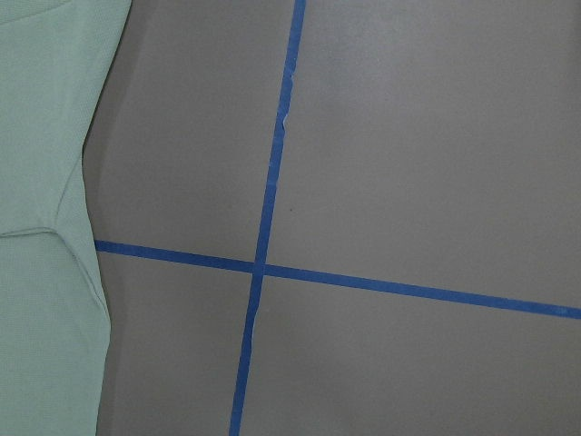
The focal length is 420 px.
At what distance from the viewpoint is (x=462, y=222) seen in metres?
0.382

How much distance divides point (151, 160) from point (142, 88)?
64mm

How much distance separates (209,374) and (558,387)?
0.324m

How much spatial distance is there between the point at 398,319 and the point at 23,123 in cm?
38.0

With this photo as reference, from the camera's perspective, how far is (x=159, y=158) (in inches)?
14.77

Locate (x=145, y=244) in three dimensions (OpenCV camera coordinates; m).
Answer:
(-0.131, 0.025, 0.377)

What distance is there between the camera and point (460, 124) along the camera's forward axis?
0.379 meters

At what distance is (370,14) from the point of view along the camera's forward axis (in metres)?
0.374

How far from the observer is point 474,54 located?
1.237ft

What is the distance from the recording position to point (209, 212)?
0.377 m

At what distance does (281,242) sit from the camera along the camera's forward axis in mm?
379

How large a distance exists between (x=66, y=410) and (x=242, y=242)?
0.222m

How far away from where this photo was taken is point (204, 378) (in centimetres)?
38.2

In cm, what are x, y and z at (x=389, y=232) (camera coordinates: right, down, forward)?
(8.9, 1.5, 38.1)

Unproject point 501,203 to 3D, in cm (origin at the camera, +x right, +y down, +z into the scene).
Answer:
(19.1, -1.2, 38.2)

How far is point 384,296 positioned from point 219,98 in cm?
23.3

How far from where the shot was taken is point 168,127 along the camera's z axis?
374mm

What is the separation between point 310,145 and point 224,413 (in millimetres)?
256
